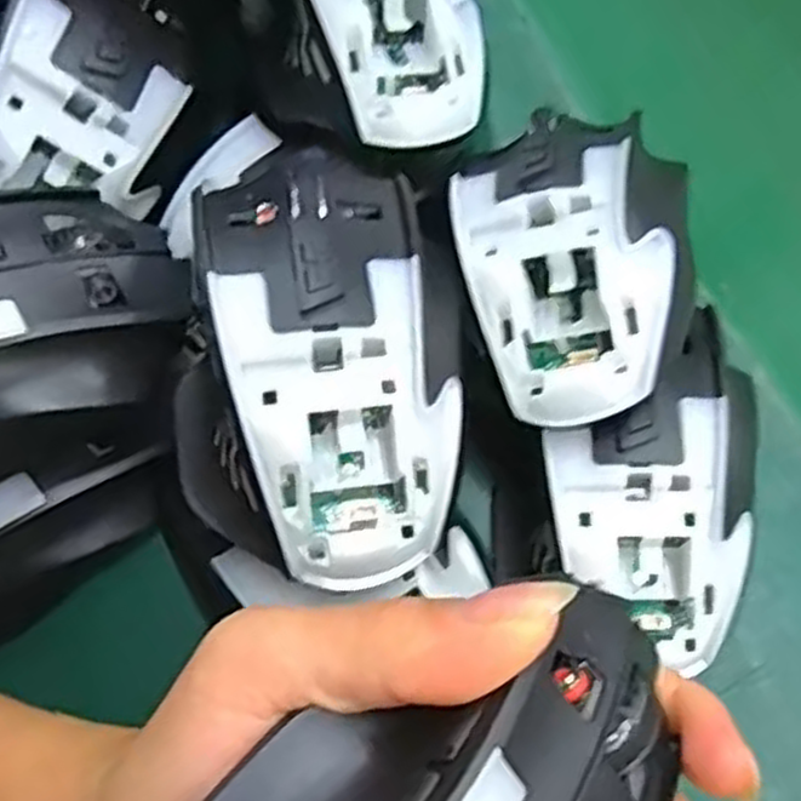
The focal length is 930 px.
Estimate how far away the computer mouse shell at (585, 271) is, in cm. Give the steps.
Edge pixels: (557, 114), (557, 430)
Actual span ≈ 8.7 cm
Span in pixels = 430 − 114 = 316 px
Distance from the camera = focal length × actual span / span in pixels = 930 × 8.7 / 316 = 25.6 cm
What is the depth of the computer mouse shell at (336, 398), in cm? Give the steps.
Edge pixels: (339, 156), (305, 587)
Actual span ≈ 11.1 cm
Span in pixels = √((339 − 305)² + (587 − 156)²) = 432 px
Distance from the camera = focal length × actual span / span in pixels = 930 × 11.1 / 432 = 23.9 cm
